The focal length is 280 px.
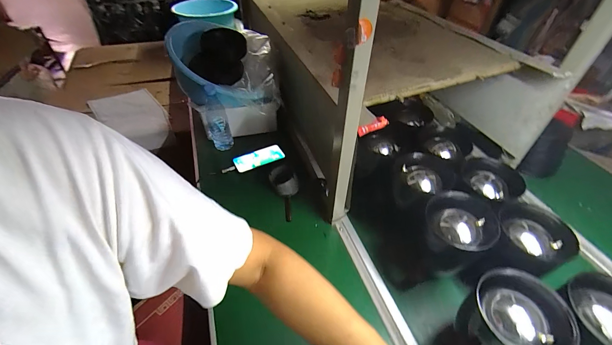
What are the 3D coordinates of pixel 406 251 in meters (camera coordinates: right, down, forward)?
(0.232, 0.182, 0.656)

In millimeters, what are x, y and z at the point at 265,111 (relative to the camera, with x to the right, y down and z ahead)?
(-130, -199, 918)

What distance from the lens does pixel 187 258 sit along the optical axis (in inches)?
9.88

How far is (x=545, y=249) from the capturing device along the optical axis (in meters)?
0.53

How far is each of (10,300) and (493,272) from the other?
578 mm

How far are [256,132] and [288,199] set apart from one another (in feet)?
1.20

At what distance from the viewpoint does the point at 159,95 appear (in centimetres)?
150.4

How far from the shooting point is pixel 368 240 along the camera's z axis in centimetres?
70.5

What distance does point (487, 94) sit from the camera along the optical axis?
848mm

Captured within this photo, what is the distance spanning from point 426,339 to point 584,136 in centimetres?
124.0

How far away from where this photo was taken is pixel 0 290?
0.16 m

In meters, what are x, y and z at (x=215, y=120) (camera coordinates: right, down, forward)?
(-0.285, -0.165, 0.895)

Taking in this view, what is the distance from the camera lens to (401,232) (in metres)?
0.67

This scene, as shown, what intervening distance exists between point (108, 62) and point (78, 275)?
1895mm

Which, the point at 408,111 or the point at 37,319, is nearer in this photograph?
the point at 37,319

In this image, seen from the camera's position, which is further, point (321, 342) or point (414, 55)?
point (414, 55)

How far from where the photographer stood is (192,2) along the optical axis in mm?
1742

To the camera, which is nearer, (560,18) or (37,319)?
(37,319)

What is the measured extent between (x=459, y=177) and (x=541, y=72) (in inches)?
14.30

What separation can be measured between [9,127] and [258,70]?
0.86 m

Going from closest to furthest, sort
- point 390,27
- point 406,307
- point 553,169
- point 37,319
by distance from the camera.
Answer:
point 37,319
point 406,307
point 553,169
point 390,27

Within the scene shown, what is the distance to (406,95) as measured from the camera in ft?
2.18

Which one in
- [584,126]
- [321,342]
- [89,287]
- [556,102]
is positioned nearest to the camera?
[89,287]
